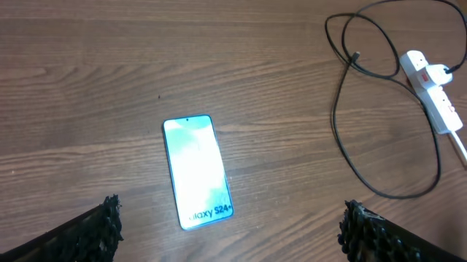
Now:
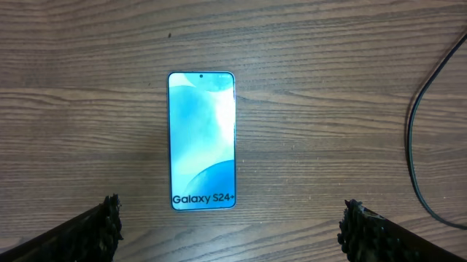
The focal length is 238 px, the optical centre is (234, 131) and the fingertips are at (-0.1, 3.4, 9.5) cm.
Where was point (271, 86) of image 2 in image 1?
[237, 120]
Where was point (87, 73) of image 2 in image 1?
[97, 131]
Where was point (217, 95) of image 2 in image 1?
[201, 131]
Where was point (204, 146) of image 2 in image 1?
[199, 170]
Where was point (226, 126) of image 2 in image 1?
[213, 153]
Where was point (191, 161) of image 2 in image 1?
[191, 184]
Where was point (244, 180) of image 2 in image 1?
[235, 193]
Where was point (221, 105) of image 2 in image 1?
[206, 138]
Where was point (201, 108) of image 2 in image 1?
[192, 142]
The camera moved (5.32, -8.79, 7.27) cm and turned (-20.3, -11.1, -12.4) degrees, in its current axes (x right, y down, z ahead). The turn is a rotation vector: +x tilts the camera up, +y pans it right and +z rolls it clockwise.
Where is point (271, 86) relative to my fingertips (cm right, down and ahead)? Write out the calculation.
In image 1: (237, 120)
Lens distortion: small
Without the rotation = (237, 120) rotated by (20.3, 11.1, 12.4) degrees = (299, 36)
Shift in y = 36 - 86 = -50 px
Pixels from centre = 36 - 131 = -95 px
Depth = (focal length · move down - pixels from centre · move ahead) / shift = (238 · (-8.79) - (-95) · 7.27) / (-50) = (-2092.02 - (-690.65)) / (-50) = -1401.37 / (-50) = 28.0 cm
Right of the camera = (x - centre x) · depth / focal length = (271 - 234) · 28.0 / 238 = 4.4 cm
Down from the camera = (y - centre y) · depth / focal length = (86 - 131) · 28.0 / 238 = -5.3 cm
Offset = (right, down, depth) - fingertips = (4.4, -5.3, 28.0) - (-0.1, 3.4, 9.5) = (4.5, -8.7, 18.5) cm
Is that point where the fingertips would close? no
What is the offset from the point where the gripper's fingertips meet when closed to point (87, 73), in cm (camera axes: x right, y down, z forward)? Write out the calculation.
In image 1: (97, 131)
Lens distortion: small
Without the rotation = (97, 131) rotated by (20.3, 11.1, 12.4) degrees = (157, 22)
Shift in x = 157 - 87 = 70 px
Pixels from centre = 157 - 234 = -77 px
Depth = (focal length · move right - pixels from centre · move ahead) / shift = (238 · 5.32 - (-77) · 7.27) / 70 = (1266.16 - (-559.79)) / 70 = 1825.95 / 70 = 26.1 cm
Right of the camera ≈ -16.3 cm
Down from the camera ≈ -6.5 cm
Offset = (right, down, depth) - fingertips = (-16.3, -6.5, 26.1) - (-0.1, 3.4, 9.5) = (-16.2, -9.9, 16.6) cm
Is that point where the fingertips would close? no
